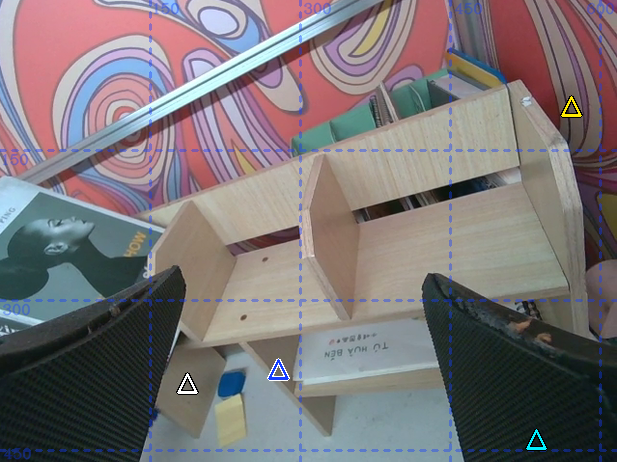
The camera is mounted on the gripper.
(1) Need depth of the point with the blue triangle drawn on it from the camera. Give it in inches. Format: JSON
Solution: {"value_in": 18.4}
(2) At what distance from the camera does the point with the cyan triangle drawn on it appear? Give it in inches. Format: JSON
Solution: {"value_in": 3.1}
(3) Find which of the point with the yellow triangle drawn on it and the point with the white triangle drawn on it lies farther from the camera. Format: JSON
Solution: {"value": "point with the white triangle drawn on it"}
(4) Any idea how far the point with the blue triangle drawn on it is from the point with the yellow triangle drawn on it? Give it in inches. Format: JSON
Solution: {"value_in": 18.7}
